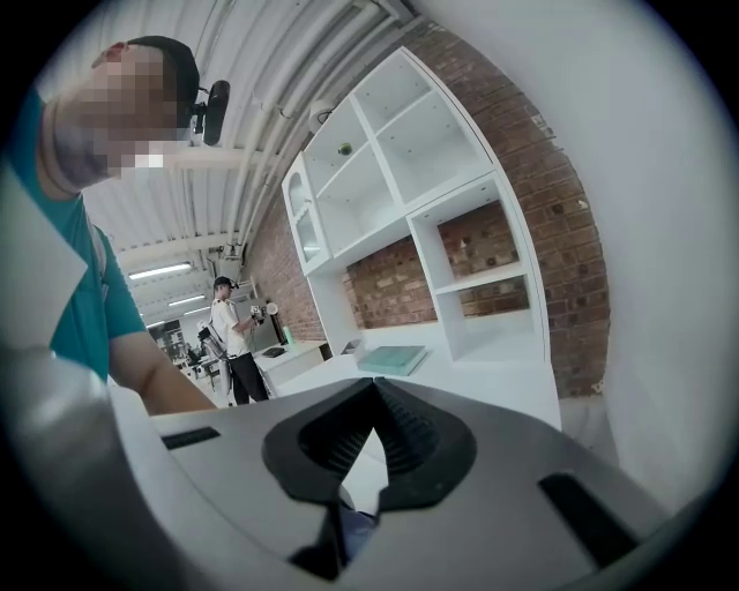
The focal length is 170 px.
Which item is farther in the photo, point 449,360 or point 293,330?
point 293,330

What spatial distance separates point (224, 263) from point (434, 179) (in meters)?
4.35

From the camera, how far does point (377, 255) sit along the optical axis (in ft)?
3.32

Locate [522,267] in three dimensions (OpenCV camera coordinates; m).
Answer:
(0.378, -0.069, 0.358)

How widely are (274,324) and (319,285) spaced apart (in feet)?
7.03

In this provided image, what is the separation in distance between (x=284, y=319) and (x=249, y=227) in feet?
4.82

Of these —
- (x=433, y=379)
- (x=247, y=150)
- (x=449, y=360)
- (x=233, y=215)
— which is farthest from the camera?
(x=233, y=215)

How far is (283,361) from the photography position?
1294mm

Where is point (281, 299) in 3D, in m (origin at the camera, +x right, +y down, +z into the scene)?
(-1.263, 0.069, 2.268)

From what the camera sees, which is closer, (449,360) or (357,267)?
(449,360)

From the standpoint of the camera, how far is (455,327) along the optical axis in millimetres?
568

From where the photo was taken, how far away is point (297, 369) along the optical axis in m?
1.35

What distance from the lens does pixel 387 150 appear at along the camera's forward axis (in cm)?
52.1

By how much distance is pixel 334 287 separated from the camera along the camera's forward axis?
3.617 feet

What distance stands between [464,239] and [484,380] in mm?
552

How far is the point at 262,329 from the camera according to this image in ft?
8.14

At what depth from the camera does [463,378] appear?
1.462ft

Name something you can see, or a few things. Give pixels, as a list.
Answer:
- person (238,336)
